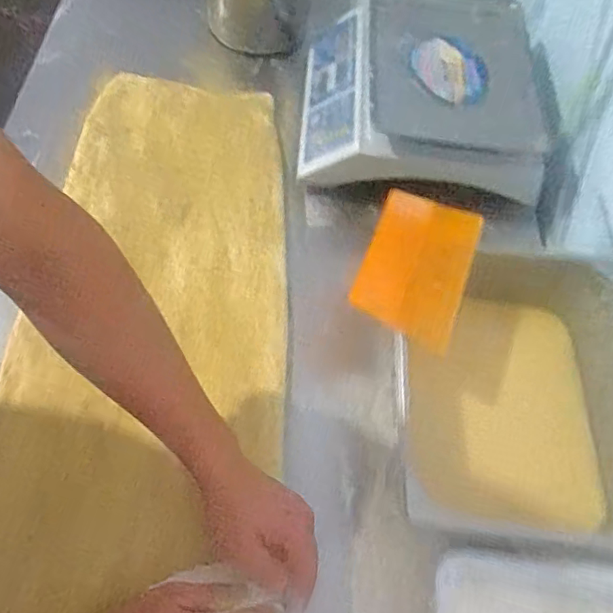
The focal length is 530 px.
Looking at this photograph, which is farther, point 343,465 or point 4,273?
point 343,465

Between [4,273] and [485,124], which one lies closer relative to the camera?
[4,273]

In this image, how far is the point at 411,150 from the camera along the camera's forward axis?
72.2cm

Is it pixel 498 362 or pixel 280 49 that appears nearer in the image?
pixel 498 362

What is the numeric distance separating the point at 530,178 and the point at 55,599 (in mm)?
745

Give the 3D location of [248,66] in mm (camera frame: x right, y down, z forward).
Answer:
(-106, -423, 952)

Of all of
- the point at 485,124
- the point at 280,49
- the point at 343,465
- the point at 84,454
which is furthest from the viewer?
the point at 280,49

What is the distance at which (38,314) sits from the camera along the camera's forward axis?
1.287ft

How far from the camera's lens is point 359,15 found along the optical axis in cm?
92.3

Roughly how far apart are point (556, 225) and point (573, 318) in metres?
0.170

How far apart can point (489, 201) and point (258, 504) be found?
20.73 inches

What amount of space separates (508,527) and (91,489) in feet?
1.373

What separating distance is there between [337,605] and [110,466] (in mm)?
270

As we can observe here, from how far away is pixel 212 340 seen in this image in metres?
0.615

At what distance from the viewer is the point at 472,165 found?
0.738 meters

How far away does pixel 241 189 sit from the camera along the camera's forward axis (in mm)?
761

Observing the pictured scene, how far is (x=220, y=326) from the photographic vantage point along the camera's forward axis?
62.9cm

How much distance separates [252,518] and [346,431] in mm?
172

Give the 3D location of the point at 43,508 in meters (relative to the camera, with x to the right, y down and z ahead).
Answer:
(-0.268, 0.205, 0.501)

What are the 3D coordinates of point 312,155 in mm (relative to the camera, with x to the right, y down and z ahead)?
(5, -211, 760)

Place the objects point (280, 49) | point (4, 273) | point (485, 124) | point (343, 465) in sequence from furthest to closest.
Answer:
point (280, 49), point (485, 124), point (343, 465), point (4, 273)

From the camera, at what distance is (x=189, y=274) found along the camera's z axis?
666mm

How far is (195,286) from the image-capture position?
658 millimetres
